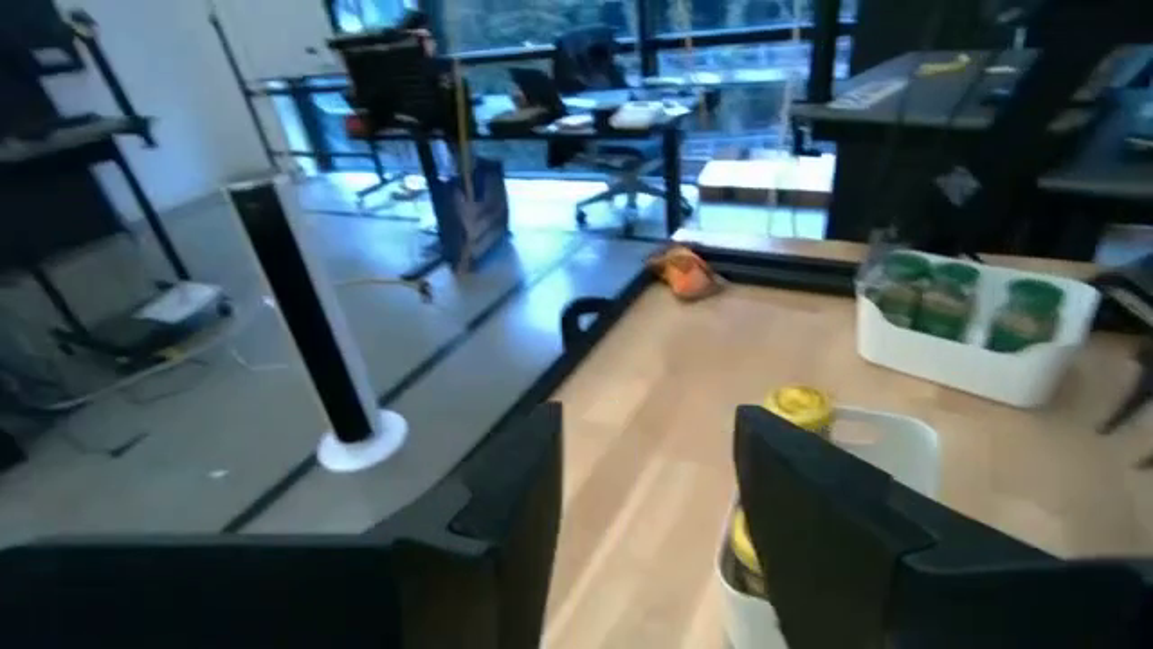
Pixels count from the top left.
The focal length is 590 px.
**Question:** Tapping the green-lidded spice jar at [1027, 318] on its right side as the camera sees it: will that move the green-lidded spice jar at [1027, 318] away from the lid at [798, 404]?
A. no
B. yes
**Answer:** A

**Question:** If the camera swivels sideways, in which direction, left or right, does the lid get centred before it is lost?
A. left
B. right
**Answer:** B

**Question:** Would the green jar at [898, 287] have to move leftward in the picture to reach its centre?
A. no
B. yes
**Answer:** B

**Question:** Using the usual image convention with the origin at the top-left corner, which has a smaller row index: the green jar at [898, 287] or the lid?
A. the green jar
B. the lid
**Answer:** A

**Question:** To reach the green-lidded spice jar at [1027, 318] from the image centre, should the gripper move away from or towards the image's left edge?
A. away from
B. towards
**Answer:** A

